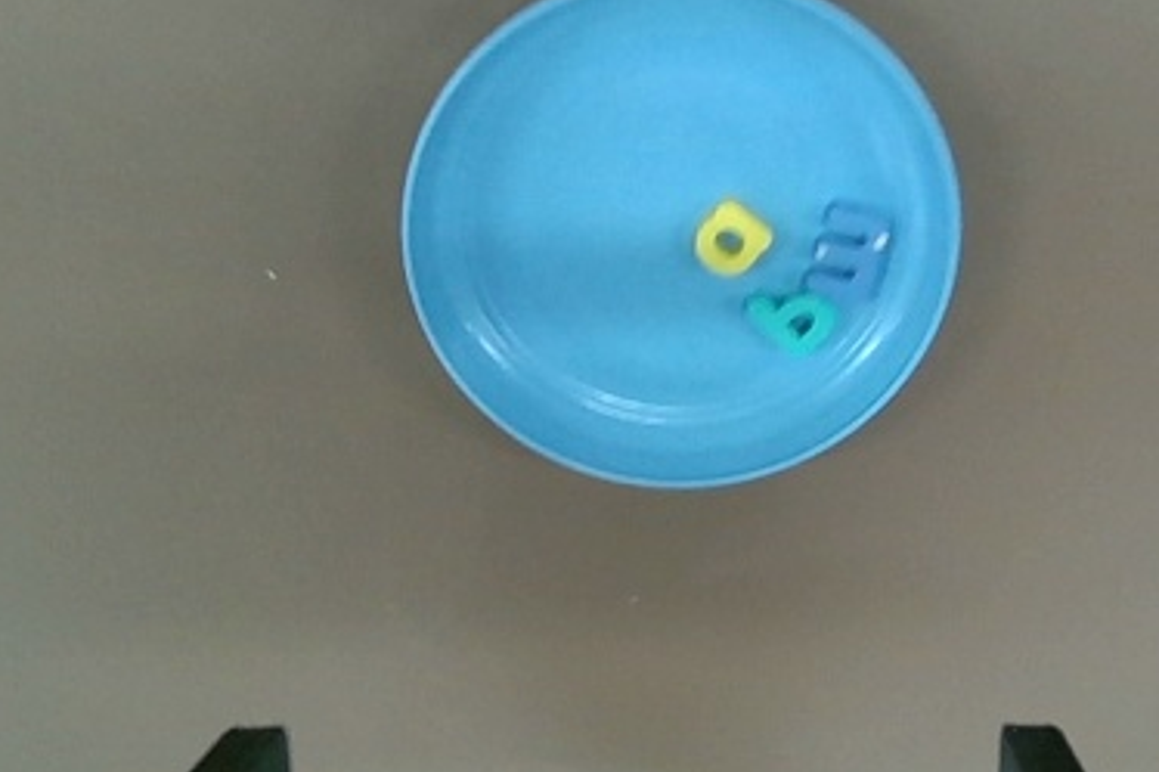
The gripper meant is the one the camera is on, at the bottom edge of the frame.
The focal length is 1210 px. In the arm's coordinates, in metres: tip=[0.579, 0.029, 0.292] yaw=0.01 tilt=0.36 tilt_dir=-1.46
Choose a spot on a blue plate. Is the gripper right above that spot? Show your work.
Blue plate: at (649, 97)
Where the gripper would land: (661, 122)
Error right in the picture ≈ -0.004 m
Error up in the picture ≈ 0.010 m
Picture right, in the arm's axes = (cos(yaw), sin(yaw)) = (cos(0.01), sin(0.01)) = (1.000, 0.010)
Picture up, in the arm's axes = (-sin(yaw), cos(yaw)) = (-0.010, 1.000)
Move = error right * picture right + error up * picture up = -0.004 * (1.000, 0.010) + 0.010 * (-0.010, 1.000) = (-0.004, 0.010) m
Goal = tip + move = (0.579, 0.029) + (-0.004, 0.010) = (0.575, 0.039) m
Length of the move = sqrt((-0.004)^2 + 0.010^2) = 0.011 m
Lined up (within 0.02 m)? 0.011 < 0.02, so yes
